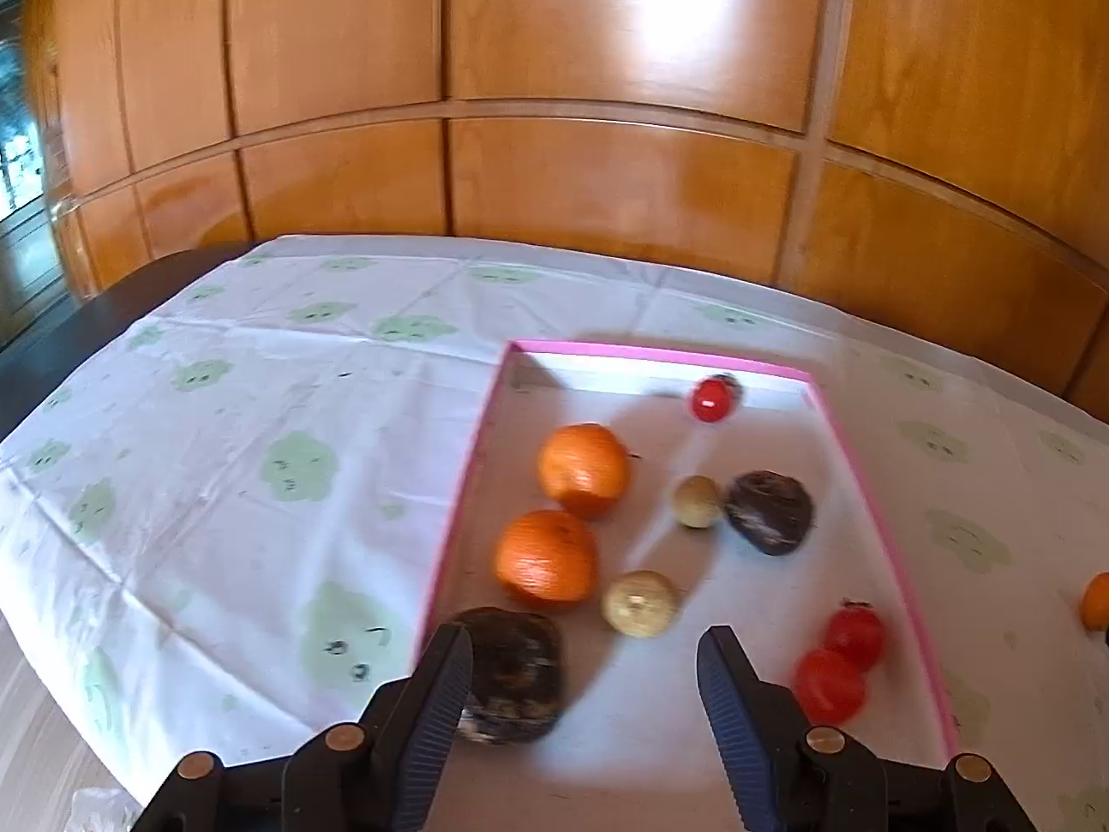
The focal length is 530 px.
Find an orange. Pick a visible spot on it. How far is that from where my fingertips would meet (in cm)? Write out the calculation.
Where the fingertips would meet: pixel (581, 633), depth: about 13.1 cm
Orange: pixel (584, 461), depth: about 21.7 cm
Forward = object depth - fingertip depth = 21.7 - 13.1 = 8.6 cm
Right of the fingertips: about 0.1 cm
Down from the fingertips: about -4.9 cm
Total distance = sqrt(forward^2 + right^2 + down^2) = sqrt(8.6^2 + 0.1^2 + (-4.9)^2) = 9.9 cm
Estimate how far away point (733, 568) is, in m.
0.225
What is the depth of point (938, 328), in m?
0.445
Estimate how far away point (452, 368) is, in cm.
32.8
